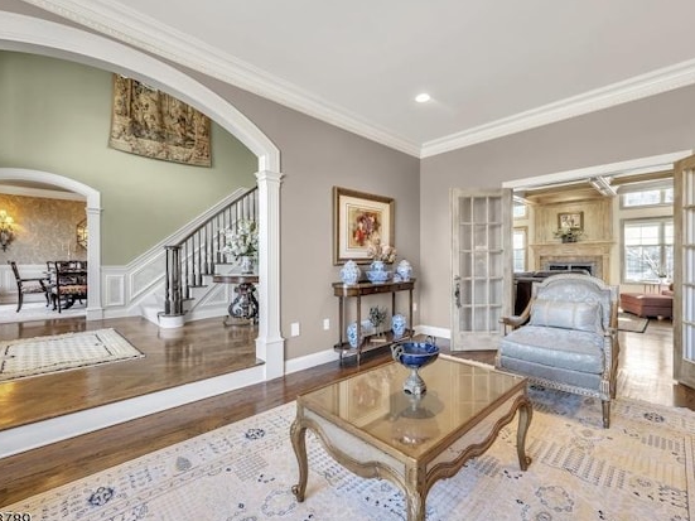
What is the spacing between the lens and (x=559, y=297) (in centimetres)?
304

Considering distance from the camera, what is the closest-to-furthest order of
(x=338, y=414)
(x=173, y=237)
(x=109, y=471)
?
(x=338, y=414)
(x=109, y=471)
(x=173, y=237)

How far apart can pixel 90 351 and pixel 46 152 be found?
149 inches

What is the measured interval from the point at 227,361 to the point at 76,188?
4.54 metres

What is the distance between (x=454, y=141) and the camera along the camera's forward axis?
456 centimetres

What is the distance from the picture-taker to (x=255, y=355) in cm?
348

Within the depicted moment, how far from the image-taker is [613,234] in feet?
26.3

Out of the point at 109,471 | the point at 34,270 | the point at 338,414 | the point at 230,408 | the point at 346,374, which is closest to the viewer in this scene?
the point at 338,414

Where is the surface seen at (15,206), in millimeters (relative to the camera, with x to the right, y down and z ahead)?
(-7310, -1201, 7760)

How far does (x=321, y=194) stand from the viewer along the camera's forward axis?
3730 millimetres

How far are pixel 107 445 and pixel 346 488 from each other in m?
1.59

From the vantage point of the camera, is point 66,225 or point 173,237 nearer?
point 173,237

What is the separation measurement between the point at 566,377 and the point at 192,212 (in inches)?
267

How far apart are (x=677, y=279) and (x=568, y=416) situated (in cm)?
184

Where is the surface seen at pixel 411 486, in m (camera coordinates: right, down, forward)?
(0.23, 0.78, 1.13)

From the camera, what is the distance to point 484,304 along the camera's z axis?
13.7 feet

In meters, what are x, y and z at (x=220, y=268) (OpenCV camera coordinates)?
(-2.18, 0.13, 5.82)

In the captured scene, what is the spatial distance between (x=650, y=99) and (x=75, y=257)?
10.9 metres

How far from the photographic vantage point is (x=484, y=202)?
4.25 meters

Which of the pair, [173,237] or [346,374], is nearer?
[346,374]

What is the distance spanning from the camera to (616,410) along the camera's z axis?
2434mm

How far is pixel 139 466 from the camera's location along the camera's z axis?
1.95 m
